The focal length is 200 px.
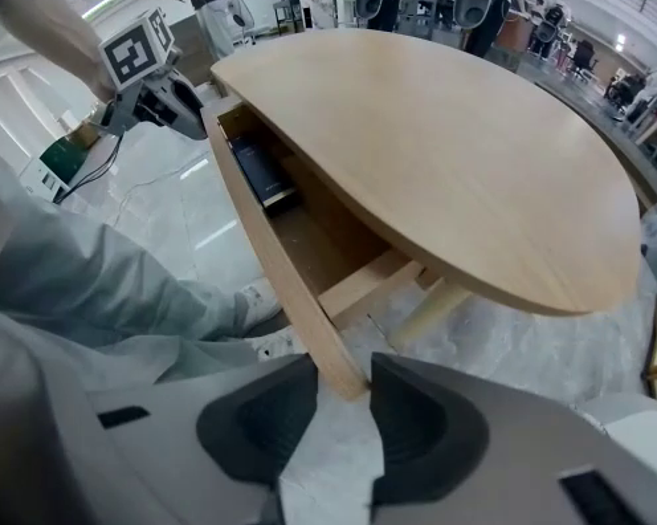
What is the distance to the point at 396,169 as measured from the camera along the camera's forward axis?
4.32 inches

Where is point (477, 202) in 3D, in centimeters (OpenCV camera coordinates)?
(8.4, -3.4, 9.4)

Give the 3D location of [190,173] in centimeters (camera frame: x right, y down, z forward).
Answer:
(-71.6, -45.1, 87.4)

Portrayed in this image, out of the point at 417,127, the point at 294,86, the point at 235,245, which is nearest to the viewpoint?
the point at 417,127

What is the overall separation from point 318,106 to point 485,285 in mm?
191

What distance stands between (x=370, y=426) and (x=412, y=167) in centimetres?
53.5

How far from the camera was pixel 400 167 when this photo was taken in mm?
110

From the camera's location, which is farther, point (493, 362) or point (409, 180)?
point (493, 362)

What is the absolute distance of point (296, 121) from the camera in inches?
5.77

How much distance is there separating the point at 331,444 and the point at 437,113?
2.073 feet

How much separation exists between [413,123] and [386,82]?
0.10 metres

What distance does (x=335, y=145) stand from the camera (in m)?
0.13

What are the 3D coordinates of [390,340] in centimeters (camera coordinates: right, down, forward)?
(14.6, 18.7, 45.1)

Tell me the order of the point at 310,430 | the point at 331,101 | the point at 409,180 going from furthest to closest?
the point at 310,430 → the point at 331,101 → the point at 409,180

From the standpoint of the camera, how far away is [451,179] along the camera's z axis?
102 mm

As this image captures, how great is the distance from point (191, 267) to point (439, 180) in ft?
2.53

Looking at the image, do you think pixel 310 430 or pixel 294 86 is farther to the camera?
pixel 310 430

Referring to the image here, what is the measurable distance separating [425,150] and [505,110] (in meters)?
0.16

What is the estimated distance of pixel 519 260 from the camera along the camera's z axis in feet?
0.25

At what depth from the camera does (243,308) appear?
17.86 inches

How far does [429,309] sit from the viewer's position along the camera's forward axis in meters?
0.23

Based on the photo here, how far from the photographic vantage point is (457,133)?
0.12m
